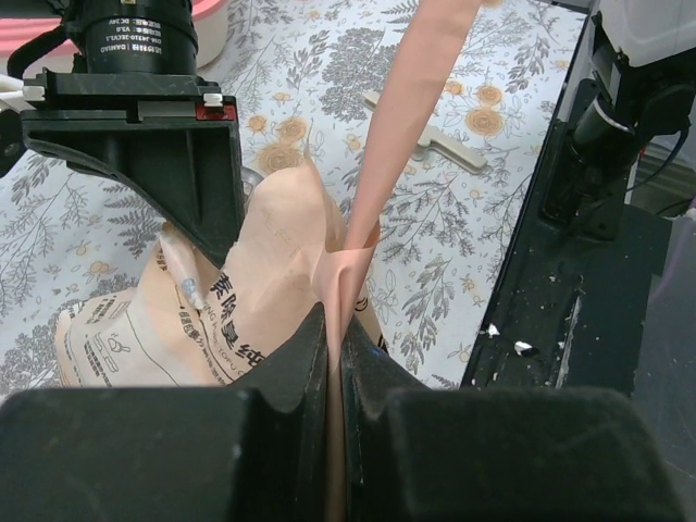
(1) From where this photo was taken, how far away is the surface at (x=109, y=121)? Answer in a sentence.
Solution: The z-distance from the camera to the surface at (x=109, y=121) is 20.3 cm.
(2) Depth to the surface at (x=399, y=109), please. Answer in a sentence.
Solution: The surface at (x=399, y=109) lies at roughly 10.7 cm from the camera.
(3) the depth at the surface at (x=109, y=145)? Answer in a sentence.
Solution: Along the camera's viewing axis, the surface at (x=109, y=145) is 20.9 cm out.
